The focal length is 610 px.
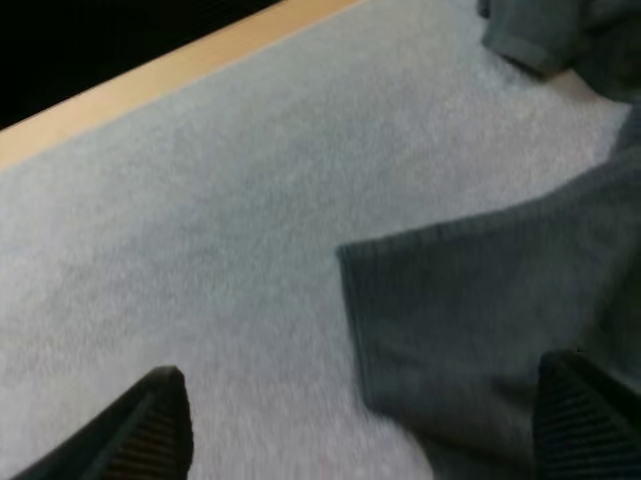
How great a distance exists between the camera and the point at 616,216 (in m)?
0.383

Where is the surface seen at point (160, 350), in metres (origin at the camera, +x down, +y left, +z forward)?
(0.065, 0.112, 0.397)

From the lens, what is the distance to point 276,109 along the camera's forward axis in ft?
1.655

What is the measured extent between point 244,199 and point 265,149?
50mm

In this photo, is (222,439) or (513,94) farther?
(513,94)

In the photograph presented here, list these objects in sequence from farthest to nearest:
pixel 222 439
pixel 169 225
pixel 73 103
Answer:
pixel 73 103, pixel 169 225, pixel 222 439

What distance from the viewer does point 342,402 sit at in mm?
353

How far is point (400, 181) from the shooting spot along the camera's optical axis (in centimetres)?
43.6

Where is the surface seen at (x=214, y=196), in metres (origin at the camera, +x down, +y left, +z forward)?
(-0.042, 0.090, 0.464)

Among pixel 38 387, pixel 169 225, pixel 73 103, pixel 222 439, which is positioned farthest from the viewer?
pixel 73 103

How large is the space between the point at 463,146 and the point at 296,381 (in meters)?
0.207

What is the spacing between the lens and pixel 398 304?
14.99 inches

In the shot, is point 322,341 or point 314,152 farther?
point 314,152

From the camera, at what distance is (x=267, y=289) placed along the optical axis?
1.336 ft

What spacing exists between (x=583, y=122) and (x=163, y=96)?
0.348 metres

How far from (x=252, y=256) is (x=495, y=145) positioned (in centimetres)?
18.9

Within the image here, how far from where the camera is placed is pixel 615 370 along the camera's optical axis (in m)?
0.332

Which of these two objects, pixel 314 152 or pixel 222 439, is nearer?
pixel 222 439

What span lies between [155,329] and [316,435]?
136 millimetres

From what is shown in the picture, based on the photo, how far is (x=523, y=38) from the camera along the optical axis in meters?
0.441

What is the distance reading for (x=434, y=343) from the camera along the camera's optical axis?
36.1cm

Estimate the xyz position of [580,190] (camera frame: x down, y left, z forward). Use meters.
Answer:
(-0.040, -0.161, 0.400)

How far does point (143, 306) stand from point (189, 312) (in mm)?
36
